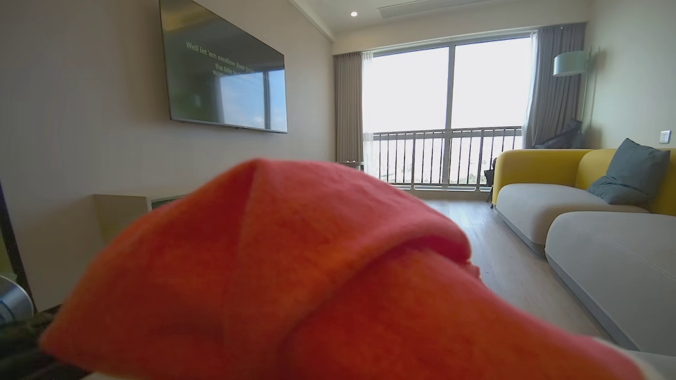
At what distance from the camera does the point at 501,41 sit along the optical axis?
3.086m

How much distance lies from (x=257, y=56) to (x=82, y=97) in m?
1.252

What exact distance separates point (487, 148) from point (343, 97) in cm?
194.7

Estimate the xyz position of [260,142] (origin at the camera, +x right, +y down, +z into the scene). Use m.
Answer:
(-0.656, -0.397, 2.247)

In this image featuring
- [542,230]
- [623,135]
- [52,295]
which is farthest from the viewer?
[623,135]

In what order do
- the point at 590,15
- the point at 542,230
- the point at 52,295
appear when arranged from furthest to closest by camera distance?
the point at 590,15 → the point at 542,230 → the point at 52,295

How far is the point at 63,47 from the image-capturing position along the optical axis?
3.358 ft

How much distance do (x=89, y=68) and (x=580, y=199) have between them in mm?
2580

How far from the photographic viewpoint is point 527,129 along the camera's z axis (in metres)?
2.987

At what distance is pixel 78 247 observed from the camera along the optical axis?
1.126 m

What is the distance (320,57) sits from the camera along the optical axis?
3.193 metres

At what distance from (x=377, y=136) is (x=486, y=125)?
4.468ft

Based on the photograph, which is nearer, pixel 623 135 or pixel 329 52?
pixel 623 135

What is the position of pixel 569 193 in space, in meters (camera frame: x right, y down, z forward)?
(1.497, 0.035, 1.650)

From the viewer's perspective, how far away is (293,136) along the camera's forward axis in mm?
2720

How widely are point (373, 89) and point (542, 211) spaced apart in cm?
268.2

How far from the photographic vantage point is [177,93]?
4.835 ft

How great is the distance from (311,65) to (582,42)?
297.4cm

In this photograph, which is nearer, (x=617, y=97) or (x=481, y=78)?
(x=617, y=97)

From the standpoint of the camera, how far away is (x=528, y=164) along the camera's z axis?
2.288 meters

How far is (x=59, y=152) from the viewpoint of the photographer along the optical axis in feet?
3.425

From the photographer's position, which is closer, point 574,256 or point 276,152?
point 574,256

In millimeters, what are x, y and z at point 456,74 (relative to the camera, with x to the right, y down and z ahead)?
(1510, -1447, 3291)
